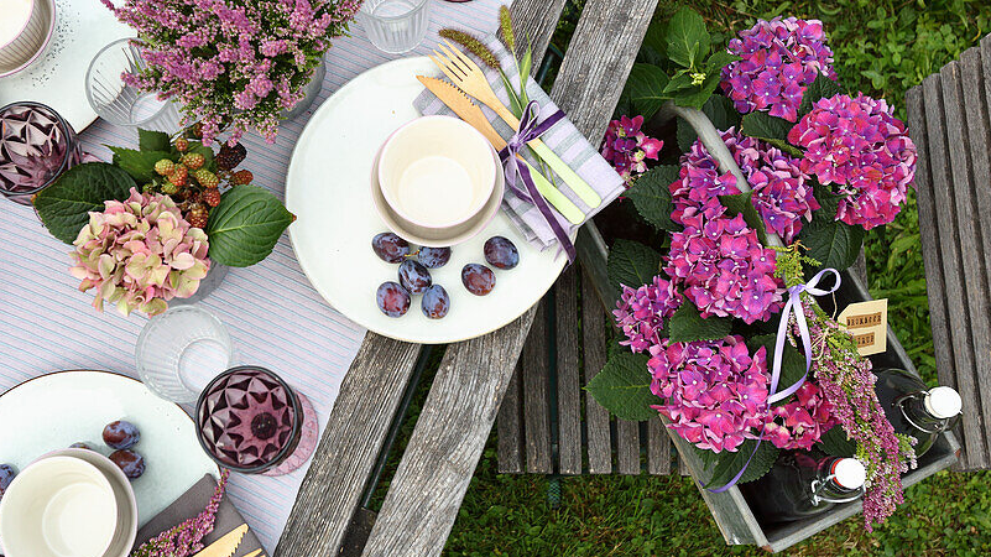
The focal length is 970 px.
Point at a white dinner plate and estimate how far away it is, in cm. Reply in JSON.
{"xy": [31, 440], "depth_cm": 89.8}
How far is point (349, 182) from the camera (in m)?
0.94
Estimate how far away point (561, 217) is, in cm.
91.3
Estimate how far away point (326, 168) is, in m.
0.94
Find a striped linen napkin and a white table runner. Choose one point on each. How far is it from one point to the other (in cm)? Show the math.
Striped linen napkin: at (556, 142), depth ~ 92.3 cm
White table runner: at (30, 279), depth ~ 96.1 cm
Difference across the image ~ 52.8 cm
Depth difference = 96.1 - 92.3 = 3.8 cm
Distance = sqrt(difference across the image**2 + depth difference**2) = sqrt(52.8**2 + 3.8**2) = 52.9 cm
